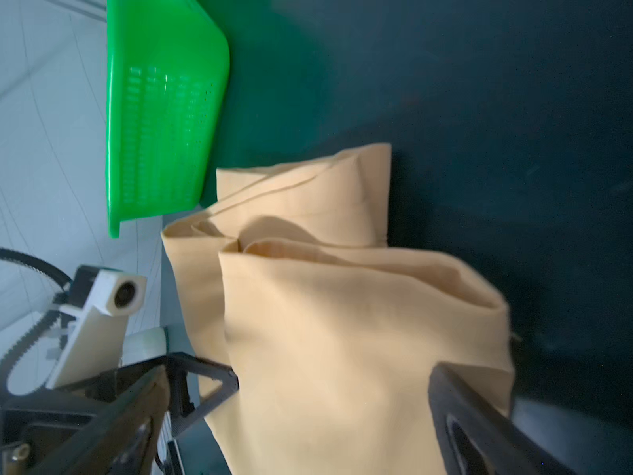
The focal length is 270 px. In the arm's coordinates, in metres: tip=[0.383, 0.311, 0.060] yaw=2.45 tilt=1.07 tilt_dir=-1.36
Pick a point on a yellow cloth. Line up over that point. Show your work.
Yellow cloth: pixel (333, 317)
Going straight down, the gripper lands at: (360, 360)
Error right in the picture ≈ -0.009 m
Error up in the picture ≈ 0.016 m
Picture right, in the arm's axes = (cos(yaw), sin(yaw)) = (cos(2.45), sin(2.45)) = (-0.770, 0.638)
Picture up, in the arm's axes = (-sin(yaw), cos(yaw)) = (-0.638, -0.770)
Move = error right × picture right + error up × picture up = -0.009 × (-0.770, 0.638) + 0.016 × (-0.638, -0.770) = (-0.003, -0.018) m
New position = tip + move = (0.383, 0.311) + (-0.003, -0.018) = (0.380, 0.293) m
Distance to move = √((-0.003)² + (-0.018)²) = 0.018 m
Already lined up (within 0.02 m)? 0.018 < 0.02, so yes
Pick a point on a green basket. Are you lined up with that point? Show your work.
Green basket: pixel (167, 43)
Going straight down, the gripper lands at: (360, 360)
Error right in the picture ≈ -0.137 m
Error up in the picture ≈ 0.201 m
Picture right, in the arm's axes = (cos(yaw), sin(yaw)) = (cos(2.45), sin(2.45)) = (-0.770, 0.638)
Picture up, in the arm's axes = (-sin(yaw), cos(yaw)) = (-0.638, -0.770)
Move = error right × picture right + error up × picture up = -0.137 × (-0.770, 0.638) + 0.201 × (-0.638, -0.770) = (-0.023, -0.242) m
New position = tip + move = (0.383, 0.311) + (-0.023, -0.242) = (0.360, 0.069) m
Distance to move = √((-0.023)² + (-0.242)²) = 0.243 m
Lined up (within 0.02 m)? 0.243 ≥ 0.02, so no
